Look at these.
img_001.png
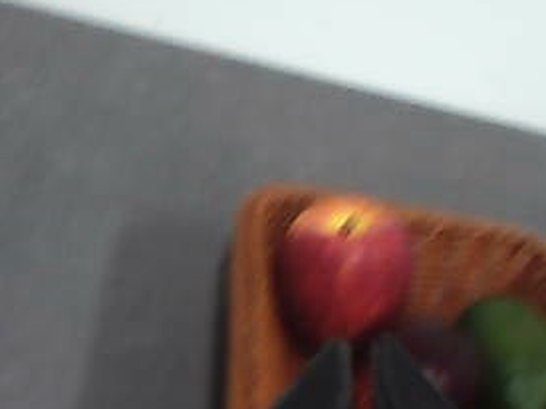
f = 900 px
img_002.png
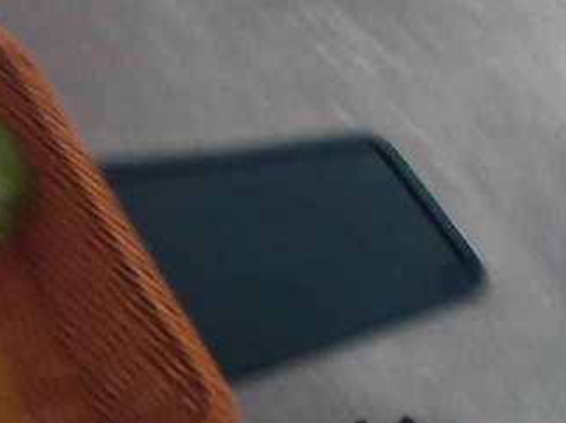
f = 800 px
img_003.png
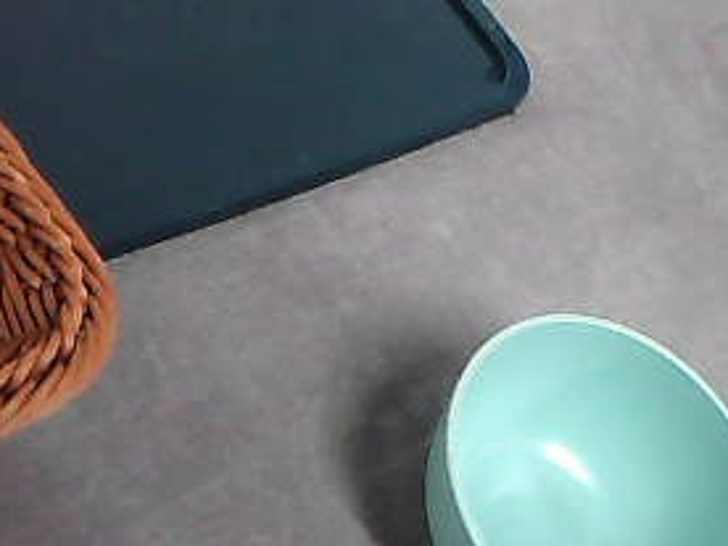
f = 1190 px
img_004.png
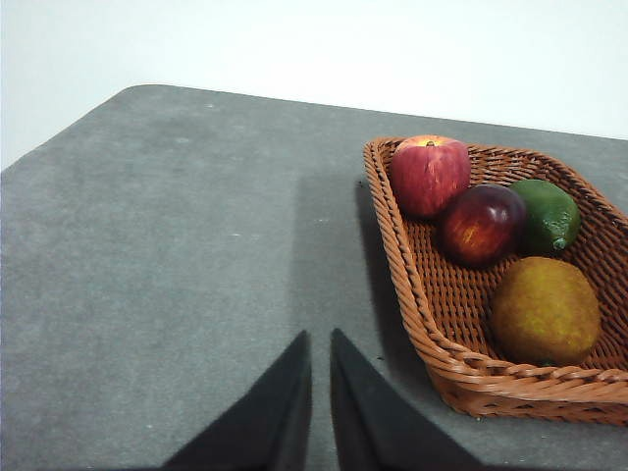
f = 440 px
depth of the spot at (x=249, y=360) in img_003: 15.8 in
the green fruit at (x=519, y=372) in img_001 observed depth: 16.5 in
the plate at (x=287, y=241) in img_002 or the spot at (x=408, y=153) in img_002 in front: the plate at (x=287, y=241) in img_002
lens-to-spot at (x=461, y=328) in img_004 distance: 11.5 in
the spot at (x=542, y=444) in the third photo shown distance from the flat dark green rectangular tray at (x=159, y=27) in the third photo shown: 8.2 in
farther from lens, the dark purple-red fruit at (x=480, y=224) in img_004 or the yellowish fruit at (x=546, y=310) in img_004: the dark purple-red fruit
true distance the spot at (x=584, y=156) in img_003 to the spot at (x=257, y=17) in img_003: 6.0 in
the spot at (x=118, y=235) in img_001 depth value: 20.6 in
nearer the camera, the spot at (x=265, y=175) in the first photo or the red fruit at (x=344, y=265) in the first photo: the red fruit at (x=344, y=265) in the first photo
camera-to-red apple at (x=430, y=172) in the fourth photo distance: 14.3 in
